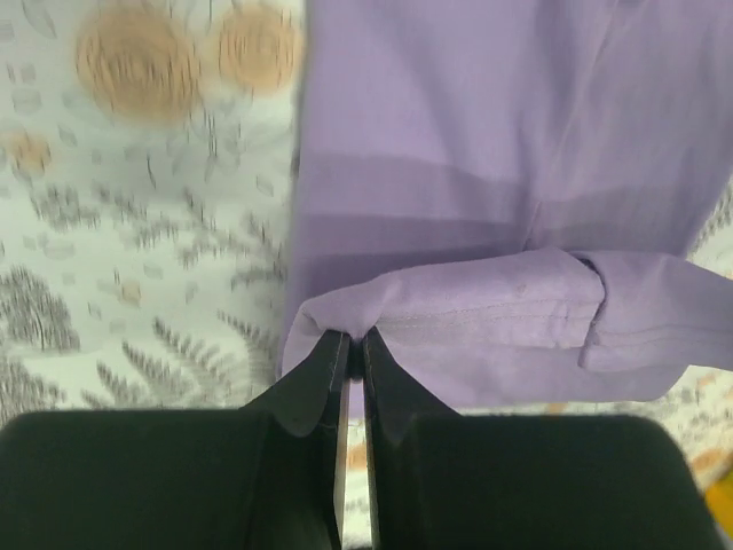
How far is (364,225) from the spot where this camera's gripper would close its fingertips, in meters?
0.063

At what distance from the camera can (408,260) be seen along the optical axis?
206 mm

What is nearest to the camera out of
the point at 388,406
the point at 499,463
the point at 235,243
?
the point at 499,463

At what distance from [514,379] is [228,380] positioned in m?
0.147

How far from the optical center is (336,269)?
0.670 feet

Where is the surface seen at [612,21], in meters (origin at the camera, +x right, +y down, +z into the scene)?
(0.101, -0.102, 0.176)

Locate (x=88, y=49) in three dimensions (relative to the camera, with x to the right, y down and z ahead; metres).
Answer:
(-0.090, -0.077, 0.149)

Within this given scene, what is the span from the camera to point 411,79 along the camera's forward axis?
16.9 cm

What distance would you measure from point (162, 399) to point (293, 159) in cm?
14.5

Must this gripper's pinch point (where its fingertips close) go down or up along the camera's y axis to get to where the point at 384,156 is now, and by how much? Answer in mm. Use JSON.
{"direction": "up", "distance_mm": 68}

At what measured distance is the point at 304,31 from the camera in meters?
0.160

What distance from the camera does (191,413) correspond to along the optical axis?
1.32 inches

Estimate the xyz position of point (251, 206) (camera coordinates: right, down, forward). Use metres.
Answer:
(-0.045, -0.031, 0.191)

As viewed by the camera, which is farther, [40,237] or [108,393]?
[108,393]

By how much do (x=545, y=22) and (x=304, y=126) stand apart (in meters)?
0.101

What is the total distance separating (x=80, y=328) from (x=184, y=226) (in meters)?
0.071

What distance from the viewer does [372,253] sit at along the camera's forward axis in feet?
0.667

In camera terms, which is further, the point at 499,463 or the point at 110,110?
the point at 110,110

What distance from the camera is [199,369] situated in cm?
23.0

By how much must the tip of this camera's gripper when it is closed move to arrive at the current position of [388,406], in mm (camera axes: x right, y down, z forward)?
(7, 4, -70)

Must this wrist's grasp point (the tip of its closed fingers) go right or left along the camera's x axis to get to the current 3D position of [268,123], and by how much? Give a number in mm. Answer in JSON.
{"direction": "left", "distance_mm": 33}

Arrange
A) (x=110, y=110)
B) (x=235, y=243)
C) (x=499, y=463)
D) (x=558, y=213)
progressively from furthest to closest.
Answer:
(x=558, y=213), (x=235, y=243), (x=110, y=110), (x=499, y=463)

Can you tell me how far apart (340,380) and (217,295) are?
13.0cm

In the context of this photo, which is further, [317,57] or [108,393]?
[108,393]

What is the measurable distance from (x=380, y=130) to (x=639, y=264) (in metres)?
0.131

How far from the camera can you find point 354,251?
0.660 feet

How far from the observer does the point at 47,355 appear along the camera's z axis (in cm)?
20.6
